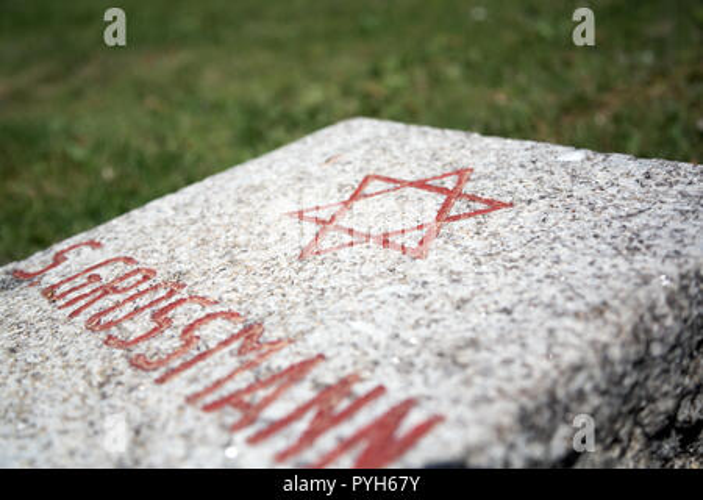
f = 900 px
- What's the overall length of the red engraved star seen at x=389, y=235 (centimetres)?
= 9.0
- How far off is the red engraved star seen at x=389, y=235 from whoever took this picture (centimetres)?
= 35.5
